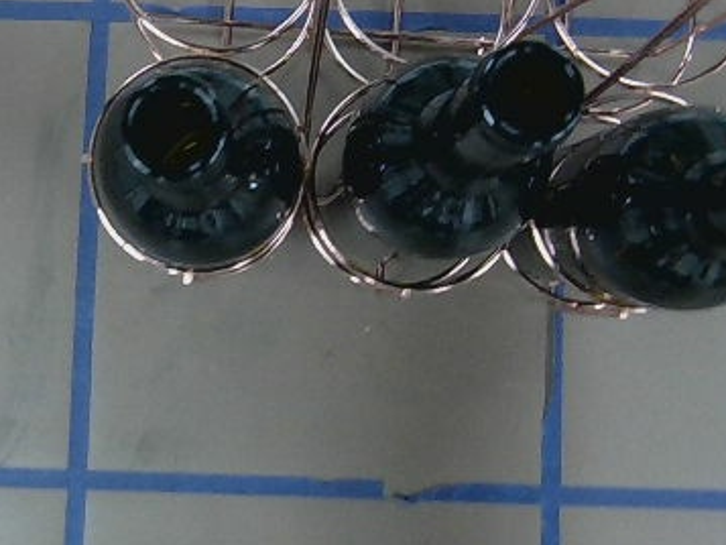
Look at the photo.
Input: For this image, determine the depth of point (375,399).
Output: Point (375,399) is at a depth of 0.480 m.
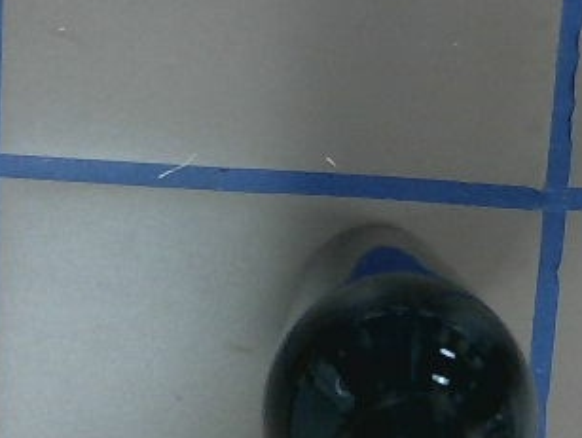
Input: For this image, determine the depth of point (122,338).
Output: Point (122,338) is at a depth of 0.386 m.
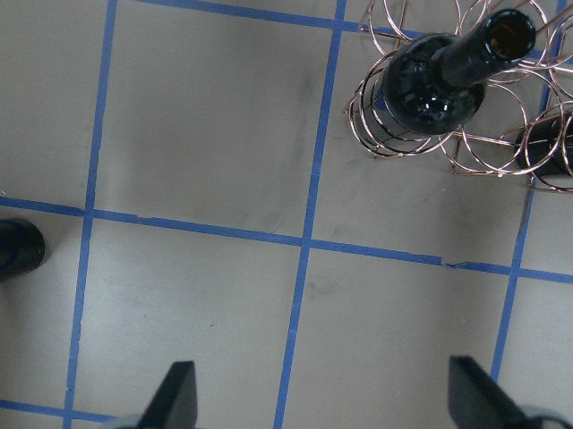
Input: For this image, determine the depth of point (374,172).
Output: Point (374,172) is at a depth of 0.456 m.
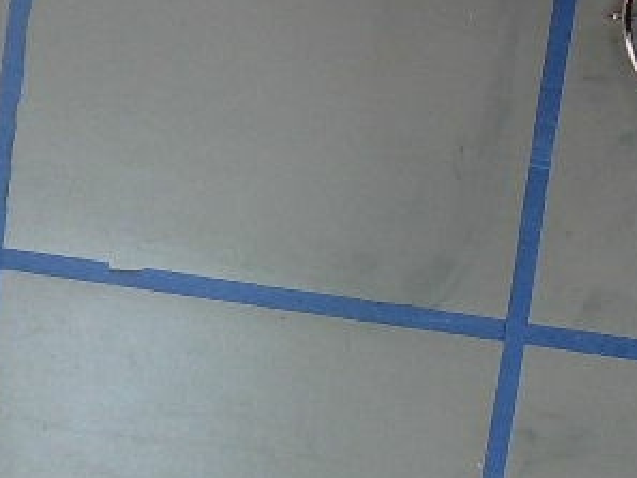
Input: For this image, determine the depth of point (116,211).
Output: Point (116,211) is at a depth of 0.475 m.
